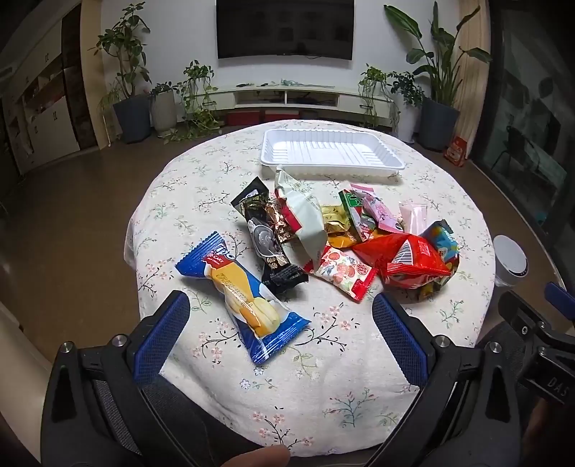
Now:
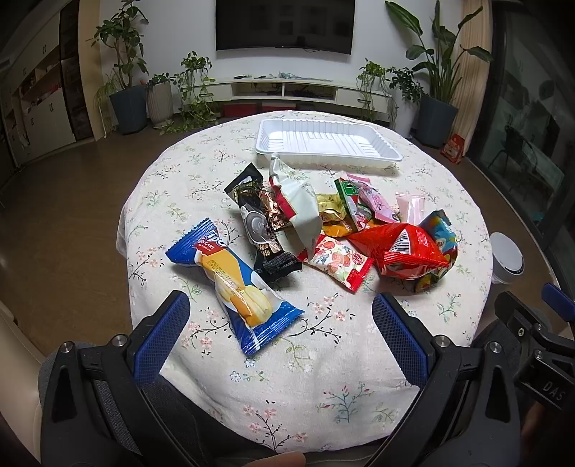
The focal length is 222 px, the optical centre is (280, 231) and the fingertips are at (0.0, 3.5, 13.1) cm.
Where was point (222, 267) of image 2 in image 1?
[231, 280]
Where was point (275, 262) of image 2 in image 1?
[282, 274]
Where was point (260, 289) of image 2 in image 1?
[267, 301]
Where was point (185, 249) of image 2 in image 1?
[195, 262]
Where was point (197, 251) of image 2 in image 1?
[206, 264]
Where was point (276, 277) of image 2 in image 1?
[284, 289]
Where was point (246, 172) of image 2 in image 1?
[252, 185]
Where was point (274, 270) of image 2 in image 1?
[281, 282]
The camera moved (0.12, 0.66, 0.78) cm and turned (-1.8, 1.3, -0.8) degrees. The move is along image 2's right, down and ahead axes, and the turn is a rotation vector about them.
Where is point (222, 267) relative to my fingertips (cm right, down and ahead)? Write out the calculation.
In image 1: (231, 280)
Lens distortion: small
Corrected for the turn = (231, 280) rotated by (1.8, -1.3, 0.8) degrees = (225, 272)
Disparity in y = 272 - 267 = 5 px, too small to triangulate
Depth ≈ 19.9 cm
Right of the camera ≈ -5.4 cm
Down from the camera ≈ 3.4 cm
Offset = (right, down, depth) - fingertips = (-5.4, 3.4, 19.9) - (0.0, 3.5, 13.1) = (-5.4, -0.1, 6.8) cm
Is that point where the fingertips would close? no
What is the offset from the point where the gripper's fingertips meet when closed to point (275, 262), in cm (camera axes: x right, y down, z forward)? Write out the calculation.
In image 1: (282, 274)
Lens distortion: small
Corrected for the turn = (282, 274) rotated by (1.8, -1.3, 0.8) degrees = (276, 267)
Disparity in y = 267 - 262 = 5 px, too small to triangulate
Depth ≈ 21.3 cm
Right of the camera = (x - centre x) * depth / focal length = (275 - 280) * 21.3 / 222 = -0.5 cm
Down from the camera = (y - centre y) * depth / focal length = (262 - 231) * 21.3 / 222 = 3.0 cm
Offset = (right, down, depth) - fingertips = (-0.5, 3.0, 21.3) - (0.0, 3.5, 13.1) = (-0.5, -0.5, 8.2) cm
Is that point where the fingertips would close? no
